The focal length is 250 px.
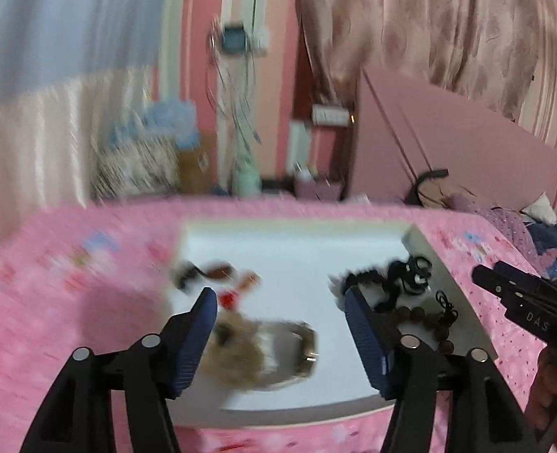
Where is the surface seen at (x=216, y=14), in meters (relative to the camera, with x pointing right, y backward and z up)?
(-0.228, -0.663, 0.775)

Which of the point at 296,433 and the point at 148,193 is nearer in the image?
the point at 296,433

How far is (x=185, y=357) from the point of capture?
0.074m

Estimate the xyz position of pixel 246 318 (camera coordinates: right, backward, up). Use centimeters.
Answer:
(-3.2, -24.0, -9.1)

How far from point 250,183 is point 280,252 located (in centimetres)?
70.8

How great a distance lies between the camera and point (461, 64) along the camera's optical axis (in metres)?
0.765

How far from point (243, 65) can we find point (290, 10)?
0.286m

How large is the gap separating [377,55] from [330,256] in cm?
89.2

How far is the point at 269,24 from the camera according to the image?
710 mm

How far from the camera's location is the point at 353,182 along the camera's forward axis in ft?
3.103

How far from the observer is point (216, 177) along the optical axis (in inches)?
41.26

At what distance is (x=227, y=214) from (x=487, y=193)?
138.1 centimetres

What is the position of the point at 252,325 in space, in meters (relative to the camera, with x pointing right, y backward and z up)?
(-0.023, -0.213, -0.087)

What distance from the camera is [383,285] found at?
265 mm

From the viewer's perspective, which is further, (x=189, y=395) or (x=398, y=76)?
(x=398, y=76)

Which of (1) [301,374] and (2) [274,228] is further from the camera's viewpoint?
(2) [274,228]

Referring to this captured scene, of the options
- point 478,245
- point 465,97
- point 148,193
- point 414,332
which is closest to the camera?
point 414,332

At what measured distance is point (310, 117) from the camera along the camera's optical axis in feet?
3.073

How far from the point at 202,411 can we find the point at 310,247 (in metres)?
0.239

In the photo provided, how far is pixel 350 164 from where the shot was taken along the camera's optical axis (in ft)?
3.070

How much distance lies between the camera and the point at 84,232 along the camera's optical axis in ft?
0.990

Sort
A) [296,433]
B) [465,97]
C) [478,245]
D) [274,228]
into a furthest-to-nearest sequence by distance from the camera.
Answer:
[465,97]
[478,245]
[274,228]
[296,433]

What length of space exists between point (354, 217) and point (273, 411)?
0.307m
